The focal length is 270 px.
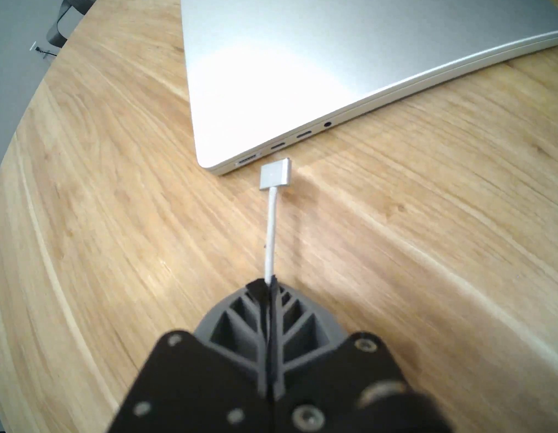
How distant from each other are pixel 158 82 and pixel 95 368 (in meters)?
0.231

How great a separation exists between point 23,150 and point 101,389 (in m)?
0.357

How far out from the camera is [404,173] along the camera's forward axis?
12.2 cm

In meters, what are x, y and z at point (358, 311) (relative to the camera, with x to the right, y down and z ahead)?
(0.036, 0.042, 0.117)

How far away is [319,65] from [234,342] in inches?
5.28

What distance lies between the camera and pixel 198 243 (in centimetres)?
15.8

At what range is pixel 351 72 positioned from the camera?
0.127m

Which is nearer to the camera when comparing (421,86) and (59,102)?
(421,86)

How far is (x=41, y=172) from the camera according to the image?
269mm

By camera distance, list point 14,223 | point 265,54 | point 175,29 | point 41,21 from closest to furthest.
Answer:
point 265,54 < point 175,29 < point 14,223 < point 41,21

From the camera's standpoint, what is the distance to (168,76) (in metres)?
0.207

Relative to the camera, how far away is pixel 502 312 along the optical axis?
0.095 m

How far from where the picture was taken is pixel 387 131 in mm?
130

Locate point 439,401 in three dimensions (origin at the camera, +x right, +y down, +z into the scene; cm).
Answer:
(6.6, 7.6, 9.6)

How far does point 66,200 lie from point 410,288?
28.7 cm

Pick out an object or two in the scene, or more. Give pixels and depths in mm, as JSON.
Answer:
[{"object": "flat silvery plug", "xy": [275, 176], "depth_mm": 128}, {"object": "oblong port", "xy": [247, 161], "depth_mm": 149}]

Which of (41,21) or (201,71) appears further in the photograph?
(41,21)

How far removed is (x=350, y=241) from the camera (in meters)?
0.125
